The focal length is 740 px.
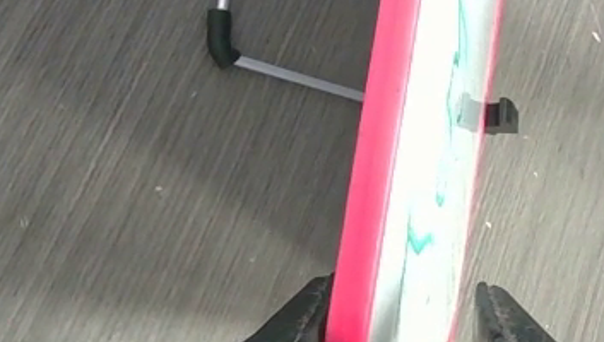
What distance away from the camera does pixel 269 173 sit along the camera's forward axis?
1.153 ft

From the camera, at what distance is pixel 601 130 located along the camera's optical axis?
18.35 inches

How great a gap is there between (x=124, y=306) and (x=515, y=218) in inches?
8.95

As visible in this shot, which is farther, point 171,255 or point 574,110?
point 574,110

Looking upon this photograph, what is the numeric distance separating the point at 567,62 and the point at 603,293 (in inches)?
5.98

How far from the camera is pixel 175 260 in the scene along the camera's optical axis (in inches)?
12.91

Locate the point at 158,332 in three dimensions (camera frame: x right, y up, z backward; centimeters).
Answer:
(-6.0, -6.9, -32.3)

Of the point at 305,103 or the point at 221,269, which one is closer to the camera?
the point at 221,269

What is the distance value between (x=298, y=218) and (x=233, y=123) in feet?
0.176

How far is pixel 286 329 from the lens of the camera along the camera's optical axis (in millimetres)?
112

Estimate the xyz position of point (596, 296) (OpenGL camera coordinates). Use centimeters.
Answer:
(19.0, -8.1, -45.4)

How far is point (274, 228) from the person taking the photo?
35.1 centimetres

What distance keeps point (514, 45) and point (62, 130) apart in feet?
0.848

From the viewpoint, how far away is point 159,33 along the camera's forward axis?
332 mm

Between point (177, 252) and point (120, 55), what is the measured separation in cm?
8.6

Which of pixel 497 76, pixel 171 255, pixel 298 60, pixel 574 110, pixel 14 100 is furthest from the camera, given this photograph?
pixel 574 110

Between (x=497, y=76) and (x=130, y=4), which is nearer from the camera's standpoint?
(x=130, y=4)

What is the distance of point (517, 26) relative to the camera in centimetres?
43.5

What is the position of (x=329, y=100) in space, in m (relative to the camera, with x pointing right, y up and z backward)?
(0.015, 0.035, -0.369)

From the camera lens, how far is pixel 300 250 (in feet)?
1.169

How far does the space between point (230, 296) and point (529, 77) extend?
227mm

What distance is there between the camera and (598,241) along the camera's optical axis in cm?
45.8

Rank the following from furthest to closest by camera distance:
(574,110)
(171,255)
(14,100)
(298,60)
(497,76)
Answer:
(574,110) > (497,76) > (298,60) > (171,255) > (14,100)
